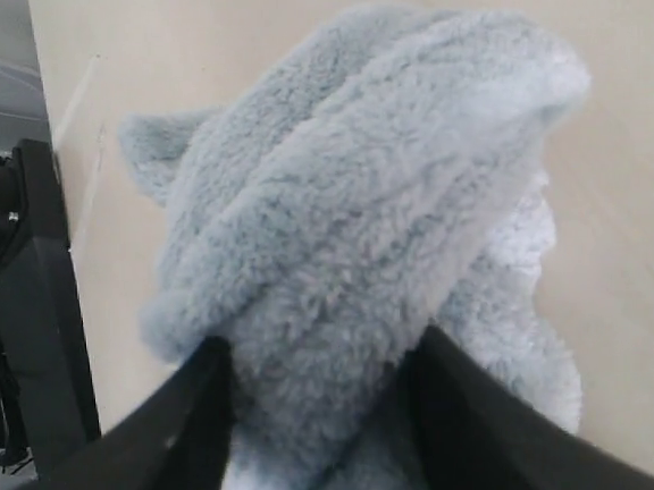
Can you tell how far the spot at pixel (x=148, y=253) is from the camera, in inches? The camera is 12.3in from the spot at pixel (x=148, y=253).
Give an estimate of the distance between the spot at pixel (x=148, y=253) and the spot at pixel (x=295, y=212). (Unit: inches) Looks like 9.0in.
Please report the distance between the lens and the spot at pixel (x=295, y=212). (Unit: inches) That's 4.2in.
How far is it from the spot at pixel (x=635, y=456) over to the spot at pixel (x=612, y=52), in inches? Estimated: 4.1in.
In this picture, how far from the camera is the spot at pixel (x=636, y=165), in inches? The camera is 5.7in from the spot at pixel (x=636, y=165).
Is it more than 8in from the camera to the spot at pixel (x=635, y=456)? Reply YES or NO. NO
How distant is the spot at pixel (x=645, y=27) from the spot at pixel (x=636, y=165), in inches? Straight line: 1.5in.
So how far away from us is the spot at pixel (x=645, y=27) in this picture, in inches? Somewhere near 5.8in.
